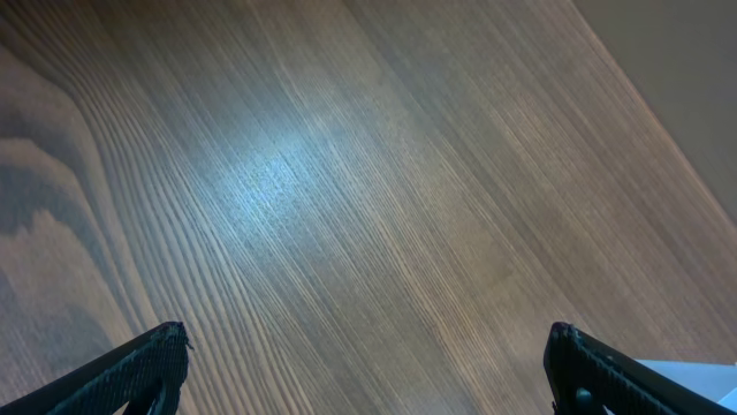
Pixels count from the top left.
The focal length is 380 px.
Input: How far into the scene is the point at (404, 286), counting from the camera?
1. 0.705 m
2. 0.082 m
3. 0.167 m
4. 0.344 m
Output: 4
Input: which one closer to camera, the point at (646, 119) or the point at (195, 59)?
1. the point at (646, 119)
2. the point at (195, 59)
Output: 2
Input: The point at (636, 29) or the point at (161, 303): which one is farther away from the camera?
1. the point at (636, 29)
2. the point at (161, 303)
Output: 1
Input: Given 0.2 m, is the point at (412, 68) nearer the camera than that?
1. No
2. Yes
Output: 1
